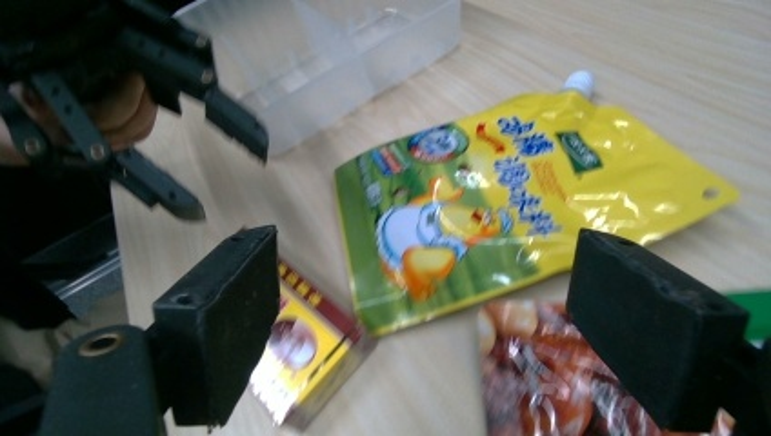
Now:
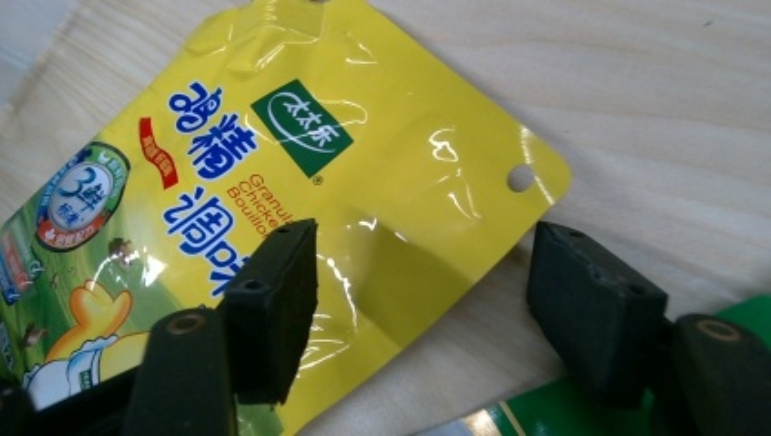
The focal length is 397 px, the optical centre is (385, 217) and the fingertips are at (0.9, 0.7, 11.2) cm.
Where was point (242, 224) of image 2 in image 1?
[533, 181]
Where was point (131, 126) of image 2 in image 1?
[473, 124]
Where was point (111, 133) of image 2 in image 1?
[462, 124]
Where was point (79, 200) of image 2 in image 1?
[437, 145]
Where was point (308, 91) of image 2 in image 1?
[582, 138]
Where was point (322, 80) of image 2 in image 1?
[592, 136]
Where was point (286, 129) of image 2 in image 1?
[569, 150]
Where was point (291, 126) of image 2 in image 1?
[572, 149]
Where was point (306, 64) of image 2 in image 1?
[583, 126]
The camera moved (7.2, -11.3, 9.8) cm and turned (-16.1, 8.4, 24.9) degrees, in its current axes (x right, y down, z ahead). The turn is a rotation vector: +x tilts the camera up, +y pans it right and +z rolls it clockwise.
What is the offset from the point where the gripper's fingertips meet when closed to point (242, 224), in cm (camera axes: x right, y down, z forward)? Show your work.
Same point in image 1: (533, 181)
Lens distortion: small
Corrected for the turn = (533, 181) rotated by (16.1, -8.4, -24.9) degrees = (426, 18)
Parallax in y = 18 - 224 = -206 px
Pixels from centre = 18 - 217 = -199 px
Depth = (focal length * move down - pixels from centre * move ahead) / parallax = (397 * (-11.3) - (-199) * 9.8) / (-206) = (-4486.1 - (-1950.2)) / (-206) = -2535.9 / (-206) = 12.3 cm
Right of the camera = (x - centre x) * depth / focal length = (242 - 385) * 12.3 / 397 = -4.4 cm
Down from the camera = (y - centre y) * depth / focal length = (224 - 217) * 12.3 / 397 = 0.2 cm
Offset = (right, down, depth) - fingertips = (-4.4, 0.2, 12.3) - (0.9, 0.7, 11.2) = (-5.3, -0.5, 1.1) cm
If I closed now, would that point be between the fingertips? no
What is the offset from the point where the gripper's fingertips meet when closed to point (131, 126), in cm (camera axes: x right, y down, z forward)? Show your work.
Same point in image 1: (473, 124)
Lens distortion: small
Corrected for the turn = (473, 124) rotated by (16.1, -8.4, -24.9) degrees = (344, -20)
Parallax in x = 344 - 131 = 213 px
Pixels from centre = 344 - 385 = -41 px
Depth = (focal length * move right - pixels from centre * move ahead) / parallax = (397 * 7.2 - (-41) * 9.8) / 213 = (2858.4 - (-401.8)) / 213 = 3260.2 / 213 = 15.3 cm
Right of the camera = (x - centre x) * depth / focal length = (131 - 385) * 15.3 / 397 = -9.8 cm
Down from the camera = (y - centre y) * depth / focal length = (126 - 217) * 15.3 / 397 = -3.5 cm
Offset = (right, down, depth) - fingertips = (-9.8, -3.5, 15.3) - (0.9, 0.7, 11.2) = (-10.7, -4.2, 4.1) cm
If I closed now, would that point be between the fingertips? no
